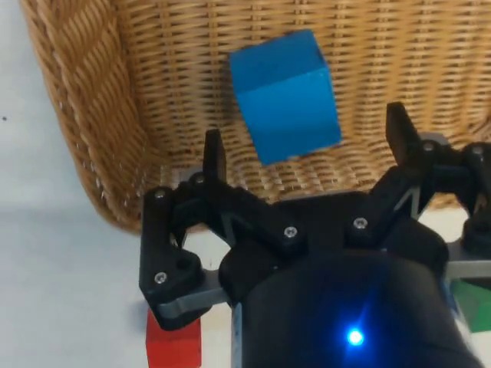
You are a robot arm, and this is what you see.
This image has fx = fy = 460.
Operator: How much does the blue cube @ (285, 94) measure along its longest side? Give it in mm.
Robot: Probably 68mm.
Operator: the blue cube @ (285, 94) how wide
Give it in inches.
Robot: The blue cube @ (285, 94): about 1.9in.
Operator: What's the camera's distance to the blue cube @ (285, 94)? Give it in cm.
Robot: Looks like 24.1cm.
